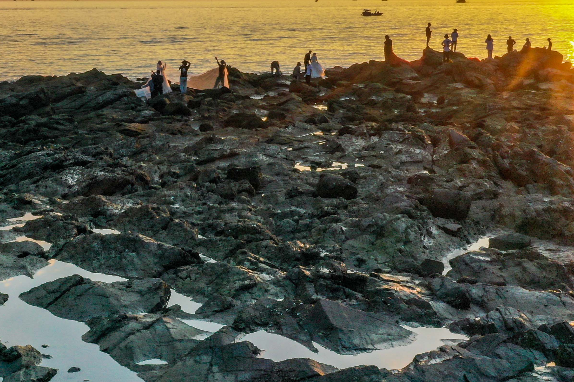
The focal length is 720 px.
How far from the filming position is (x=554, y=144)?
23947mm

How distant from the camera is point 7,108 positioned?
109 ft

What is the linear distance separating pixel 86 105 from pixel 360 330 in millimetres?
26109

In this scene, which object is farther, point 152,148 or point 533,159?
point 152,148

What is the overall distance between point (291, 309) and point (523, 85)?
36.6 metres

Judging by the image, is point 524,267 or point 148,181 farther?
point 148,181

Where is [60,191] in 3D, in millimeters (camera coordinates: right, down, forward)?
(-6297, 15, 19473)

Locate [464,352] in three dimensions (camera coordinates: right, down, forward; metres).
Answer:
(2.41, 2.24, 10.53)

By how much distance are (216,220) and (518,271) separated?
250 inches

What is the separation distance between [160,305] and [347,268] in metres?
4.07

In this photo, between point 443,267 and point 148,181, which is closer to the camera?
point 443,267

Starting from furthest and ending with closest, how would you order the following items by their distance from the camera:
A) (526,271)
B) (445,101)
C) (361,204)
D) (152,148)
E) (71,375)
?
(445,101), (152,148), (361,204), (526,271), (71,375)

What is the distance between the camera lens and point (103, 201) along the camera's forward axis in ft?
57.4

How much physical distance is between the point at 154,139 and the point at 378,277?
1457 cm

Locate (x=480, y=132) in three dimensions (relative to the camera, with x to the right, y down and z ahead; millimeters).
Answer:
(6613, -2060, 26428)

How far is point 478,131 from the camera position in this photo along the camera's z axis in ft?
87.5

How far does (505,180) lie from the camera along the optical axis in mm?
19845

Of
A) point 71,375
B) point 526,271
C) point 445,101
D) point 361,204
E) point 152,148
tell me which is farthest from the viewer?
point 445,101

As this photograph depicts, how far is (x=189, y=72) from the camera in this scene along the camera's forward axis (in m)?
58.3

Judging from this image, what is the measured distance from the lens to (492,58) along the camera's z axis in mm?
56125

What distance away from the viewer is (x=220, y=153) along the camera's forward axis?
23.3 metres

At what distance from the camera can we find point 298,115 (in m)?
31.9

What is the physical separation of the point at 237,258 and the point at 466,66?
3492cm
